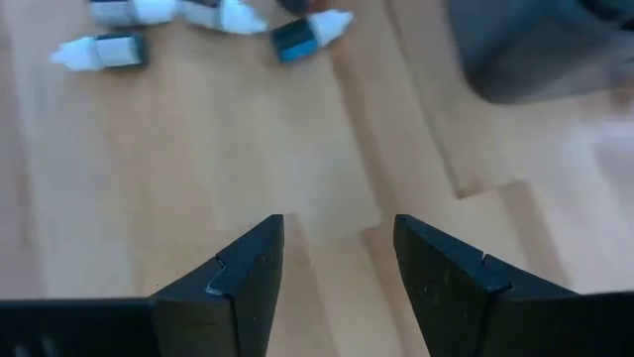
Question: What distance separates point (x=21, y=59) from point (x=590, y=275)?
Options: 21.1 in | 8.6 in | 13.5 in
Answer: 13.5 in

Question: the depth at point (x=25, y=284)?
Options: 6.5 in | 3.9 in
Answer: 6.5 in

Question: Let me know the depth of point (x=213, y=124).
Options: 31.4 in | 65.9 in | 7.1 in | 15.0 in
Answer: 7.1 in

Question: So how far away from us is point (x=283, y=183) in this picture?
Options: 9.8 in | 7.0 in | 4.9 in | 13.9 in
Answer: 7.0 in

Question: Estimate, in the real 3D scene, the distance from point (x=213, y=124) to point (x=114, y=163).
Options: 2.3 in | 1.2 in | 0.4 in | 0.7 in
Answer: 2.3 in

Question: Measure point (x=283, y=183) to point (x=25, y=284), straight line.
Options: 3.4 in | 5.6 in
Answer: 5.6 in

